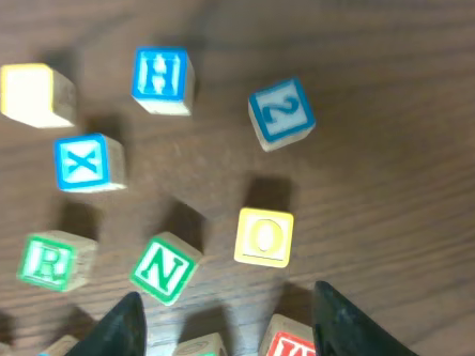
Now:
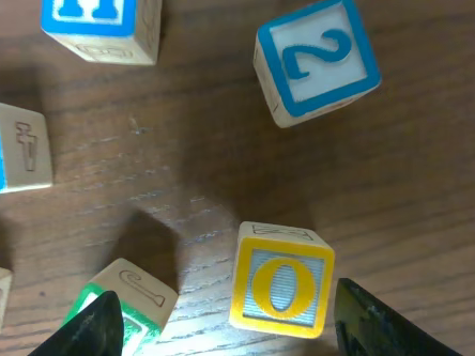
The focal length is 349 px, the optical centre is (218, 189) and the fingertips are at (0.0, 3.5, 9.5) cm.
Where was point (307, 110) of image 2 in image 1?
[277, 140]
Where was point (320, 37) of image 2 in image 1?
[282, 101]
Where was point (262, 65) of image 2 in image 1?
[252, 115]
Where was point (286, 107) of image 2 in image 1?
[265, 138]
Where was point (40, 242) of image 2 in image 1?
[117, 222]
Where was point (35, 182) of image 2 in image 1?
[120, 183]
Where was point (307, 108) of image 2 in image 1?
[276, 139]
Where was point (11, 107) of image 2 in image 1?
[109, 138]
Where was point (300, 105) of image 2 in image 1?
[272, 137]
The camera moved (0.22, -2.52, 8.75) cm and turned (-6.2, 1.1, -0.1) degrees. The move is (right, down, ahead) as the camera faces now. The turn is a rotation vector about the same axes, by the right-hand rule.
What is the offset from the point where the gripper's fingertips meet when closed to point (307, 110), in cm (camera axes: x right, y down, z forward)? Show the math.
In image 1: (277, 140)
Lens distortion: small
With the camera's turn undone = (277, 140) rotated by (6.2, -1.1, 0.1) degrees = (271, 101)
Shift in x = 271 − 307 = -36 px
Pixels from centre = 271 − 218 = 53 px
Depth = (focal length × move right − pixels from centre × move ahead) / shift = (349 × 0.22 − 53 × 8.75) / (-36) = (76.78 − 463.75) / (-36) = -386.97 / (-36) = 10.7 cm
Right of the camera = (x − centre x) × depth / focal length = (307 − 218) × 10.7 / 349 = 2.7 cm
Down from the camera = (y − centre y) × depth / focal length = (110 − 189) × 10.7 / 349 = -2.4 cm
From the fingertips = (right, down, depth) − fingertips = (2.7, -2.4, 10.7) − (0.0, 3.5, 9.5) = (2.7, -5.9, 1.2) cm
Between the fingers? no
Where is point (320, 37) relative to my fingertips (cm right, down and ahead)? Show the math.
In image 1: (282, 101)
Lens distortion: small
With the camera's turn undone = (282, 101) rotated by (6.2, -1.1, 0.1) degrees = (277, 60)
Shift in x = 277 − 320 = -43 px
Pixels from centre = 277 − 218 = 59 px
Depth = (focal length × move right − pixels from centre × move ahead) / shift = (349 × 0.22 − 59 × 8.75) / (-43) = (76.78 − 516.25) / (-43) = -439.47 / (-43) = 10.2 cm
Right of the camera = (x − centre x) × depth / focal length = (320 − 218) × 10.2 / 349 = 3.0 cm
Down from the camera = (y − centre y) × depth / focal length = (37 − 189) × 10.2 / 349 = -4.4 cm
From the fingertips = (right, down, depth) − fingertips = (3.0, -4.4, 10.2) − (0.0, 3.5, 9.5) = (3.0, -7.9, 0.7) cm
Between the fingers? no
